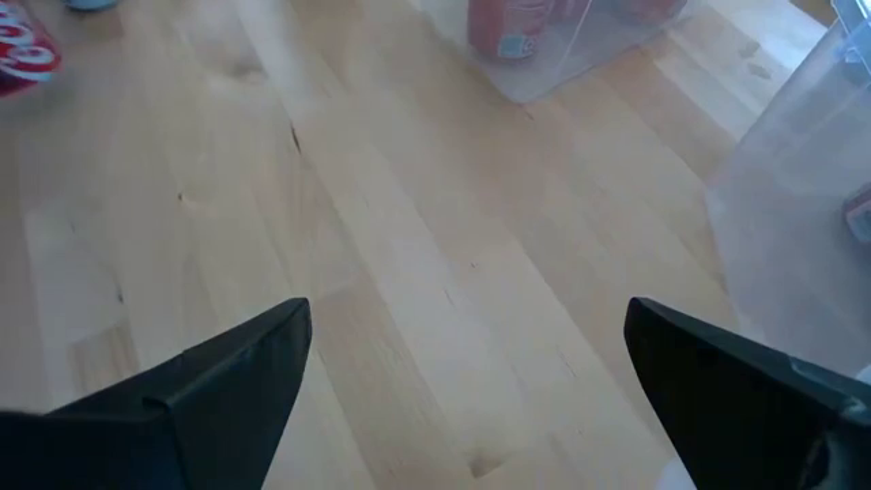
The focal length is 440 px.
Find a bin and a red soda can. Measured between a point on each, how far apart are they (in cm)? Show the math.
Bin: pixel (784, 184), depth ≈ 29.8 cm
Red soda can: pixel (506, 21), depth ≈ 31.8 cm
Gap in the image plane ≈ 22.2 cm
Depth gap = 31.8 - 29.8 = 2.0 cm
Total distance = √(gap in the image plane² + depth gap²) = √(22.2² + 2.0²) = 22.3 cm
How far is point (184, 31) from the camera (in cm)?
38.2
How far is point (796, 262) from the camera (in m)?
0.281
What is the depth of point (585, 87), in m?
0.350
